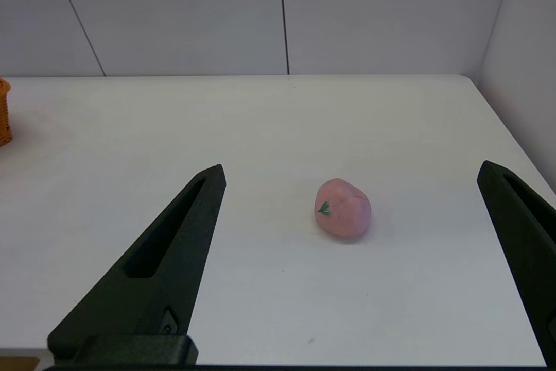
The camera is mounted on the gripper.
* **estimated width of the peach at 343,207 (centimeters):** 5.7
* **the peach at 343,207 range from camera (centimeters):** 30.7
